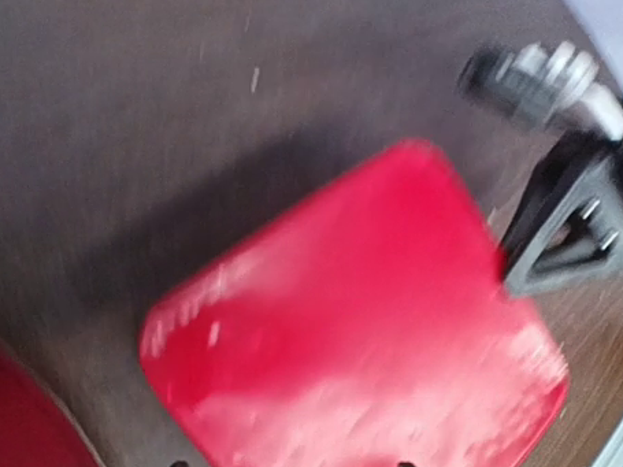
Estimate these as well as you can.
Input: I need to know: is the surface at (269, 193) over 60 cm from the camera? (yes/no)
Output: no
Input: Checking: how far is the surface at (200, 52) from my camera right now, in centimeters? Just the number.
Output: 28.5
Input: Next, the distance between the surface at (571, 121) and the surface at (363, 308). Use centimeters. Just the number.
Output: 15.3
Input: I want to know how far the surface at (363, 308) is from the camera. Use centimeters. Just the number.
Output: 20.7
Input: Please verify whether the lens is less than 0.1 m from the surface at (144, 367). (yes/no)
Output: no
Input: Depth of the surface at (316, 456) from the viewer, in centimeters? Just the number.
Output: 18.3
